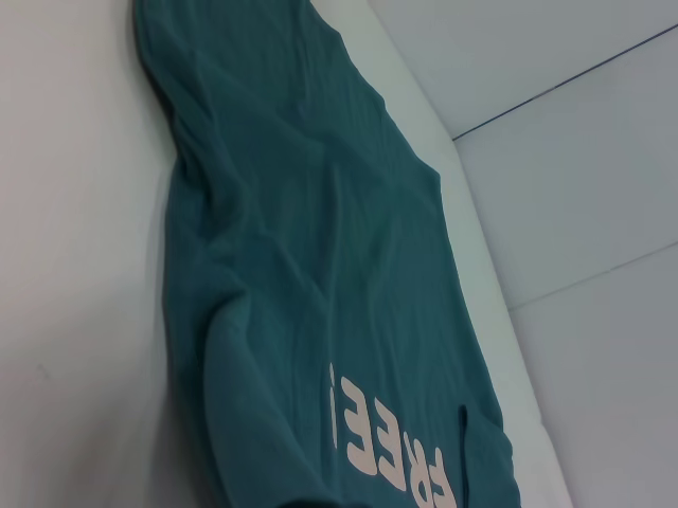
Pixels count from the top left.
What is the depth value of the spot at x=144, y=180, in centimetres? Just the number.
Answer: 29
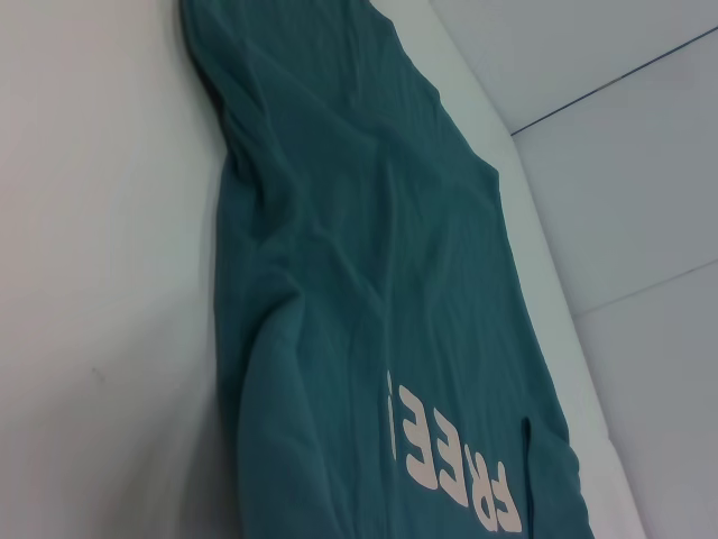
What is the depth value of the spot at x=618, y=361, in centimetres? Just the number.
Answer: 97
